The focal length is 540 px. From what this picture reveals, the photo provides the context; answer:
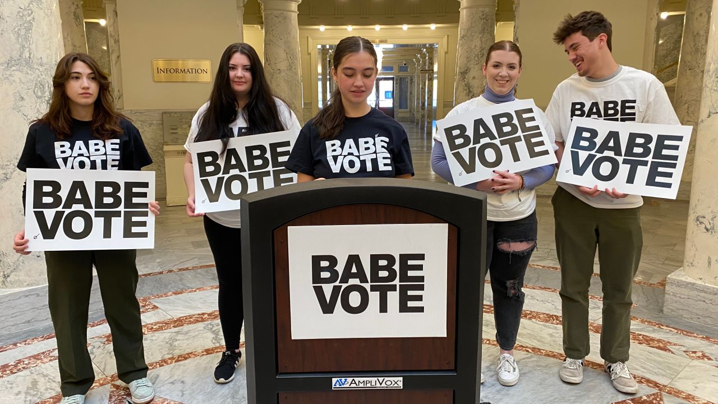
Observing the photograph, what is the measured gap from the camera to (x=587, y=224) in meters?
2.81

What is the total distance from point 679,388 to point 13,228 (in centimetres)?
427

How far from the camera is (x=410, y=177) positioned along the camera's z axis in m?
2.50

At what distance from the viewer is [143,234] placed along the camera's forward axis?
258 centimetres

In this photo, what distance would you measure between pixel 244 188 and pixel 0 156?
199 centimetres

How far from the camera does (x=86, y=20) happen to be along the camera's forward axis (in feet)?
51.2

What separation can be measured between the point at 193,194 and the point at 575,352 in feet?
7.35

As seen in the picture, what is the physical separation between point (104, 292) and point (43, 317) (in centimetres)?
148

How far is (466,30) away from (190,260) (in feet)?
20.5

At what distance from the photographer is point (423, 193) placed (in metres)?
1.15

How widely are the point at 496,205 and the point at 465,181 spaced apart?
21cm

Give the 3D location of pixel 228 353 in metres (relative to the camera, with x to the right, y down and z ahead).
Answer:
(-0.76, 0.88, 3.12)

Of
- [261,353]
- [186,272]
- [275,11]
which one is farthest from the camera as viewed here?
[275,11]

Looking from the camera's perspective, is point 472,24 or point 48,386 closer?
point 48,386

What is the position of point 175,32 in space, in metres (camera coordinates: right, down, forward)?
(-2.79, -2.57, 8.19)

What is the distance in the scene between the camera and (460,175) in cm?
259

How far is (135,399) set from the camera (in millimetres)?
2832

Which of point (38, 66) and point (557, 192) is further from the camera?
point (38, 66)

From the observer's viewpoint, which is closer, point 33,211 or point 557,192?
point 33,211

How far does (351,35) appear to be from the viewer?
62.1 feet

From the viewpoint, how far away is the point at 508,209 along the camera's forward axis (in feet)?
8.64

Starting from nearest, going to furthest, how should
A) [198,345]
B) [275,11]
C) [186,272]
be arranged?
[198,345] → [186,272] → [275,11]

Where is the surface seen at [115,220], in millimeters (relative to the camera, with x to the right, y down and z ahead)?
(-1153, 86, 2547)
